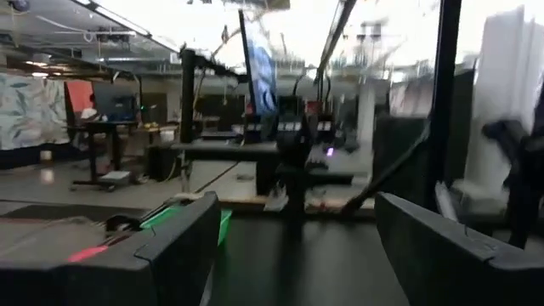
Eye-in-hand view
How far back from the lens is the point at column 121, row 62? 521.9 cm
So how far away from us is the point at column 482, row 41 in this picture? 356.6 cm
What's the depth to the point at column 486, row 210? 78.2 cm
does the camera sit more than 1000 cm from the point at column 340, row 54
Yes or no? No
